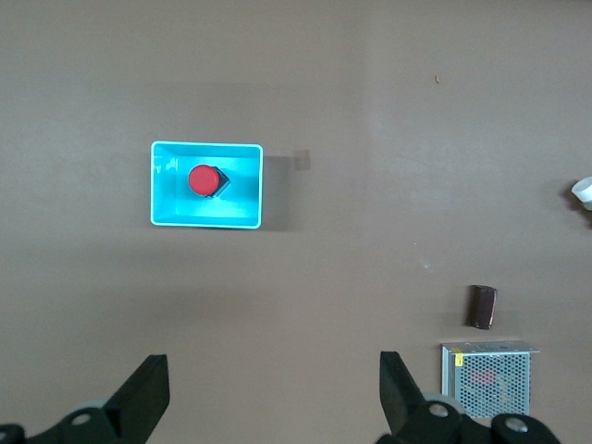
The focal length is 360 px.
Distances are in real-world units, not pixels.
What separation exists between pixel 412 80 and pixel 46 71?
20.83 inches

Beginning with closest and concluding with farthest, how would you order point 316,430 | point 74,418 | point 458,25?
1. point 74,418
2. point 458,25
3. point 316,430

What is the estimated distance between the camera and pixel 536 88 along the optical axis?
0.518 m

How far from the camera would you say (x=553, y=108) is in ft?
1.706

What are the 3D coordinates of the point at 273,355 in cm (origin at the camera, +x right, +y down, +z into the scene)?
(-3.9, 19.8, 54.7)

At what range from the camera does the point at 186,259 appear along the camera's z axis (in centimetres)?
53.6

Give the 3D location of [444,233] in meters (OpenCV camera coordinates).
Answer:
(0.218, 0.011, 0.534)

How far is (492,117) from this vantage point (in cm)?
52.1

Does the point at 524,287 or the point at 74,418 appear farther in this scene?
the point at 524,287

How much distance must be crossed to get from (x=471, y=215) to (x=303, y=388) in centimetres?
36.4

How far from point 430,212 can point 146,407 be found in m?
0.483

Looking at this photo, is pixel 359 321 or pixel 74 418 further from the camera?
pixel 359 321

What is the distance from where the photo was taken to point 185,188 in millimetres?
527

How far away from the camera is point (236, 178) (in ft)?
1.725

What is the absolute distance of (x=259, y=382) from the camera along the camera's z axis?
1.805ft

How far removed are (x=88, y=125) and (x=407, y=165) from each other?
472 millimetres

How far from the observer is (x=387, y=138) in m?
0.524

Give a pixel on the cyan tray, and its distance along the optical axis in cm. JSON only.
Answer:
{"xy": [242, 185], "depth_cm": 52.7}
